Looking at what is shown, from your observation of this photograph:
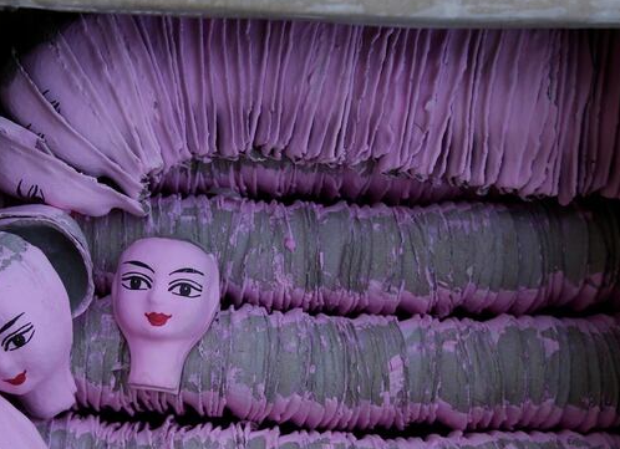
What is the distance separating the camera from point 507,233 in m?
0.77

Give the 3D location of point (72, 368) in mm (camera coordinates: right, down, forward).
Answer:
(-190, 115, 730)

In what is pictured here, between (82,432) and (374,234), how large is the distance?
0.94 feet

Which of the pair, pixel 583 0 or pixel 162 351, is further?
pixel 162 351

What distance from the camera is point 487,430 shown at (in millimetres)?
770

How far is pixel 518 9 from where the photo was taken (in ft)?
1.96

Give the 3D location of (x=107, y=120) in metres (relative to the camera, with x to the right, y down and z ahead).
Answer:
(-0.16, -0.08, 0.71)

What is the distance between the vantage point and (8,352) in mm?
661

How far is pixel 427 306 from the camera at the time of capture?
784 millimetres

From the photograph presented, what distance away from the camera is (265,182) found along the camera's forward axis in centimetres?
79

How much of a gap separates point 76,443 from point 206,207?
8.7 inches

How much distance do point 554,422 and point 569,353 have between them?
0.06 meters

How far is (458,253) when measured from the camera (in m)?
0.77

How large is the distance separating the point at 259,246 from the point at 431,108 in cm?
18

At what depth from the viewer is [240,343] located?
0.74 m

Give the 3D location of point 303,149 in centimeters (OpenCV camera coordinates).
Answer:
(-1, -6, 74)

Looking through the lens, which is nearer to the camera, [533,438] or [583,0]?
[583,0]

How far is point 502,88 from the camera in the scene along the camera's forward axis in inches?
28.3

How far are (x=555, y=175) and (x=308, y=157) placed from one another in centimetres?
19

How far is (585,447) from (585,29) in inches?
12.5

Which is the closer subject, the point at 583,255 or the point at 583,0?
the point at 583,0
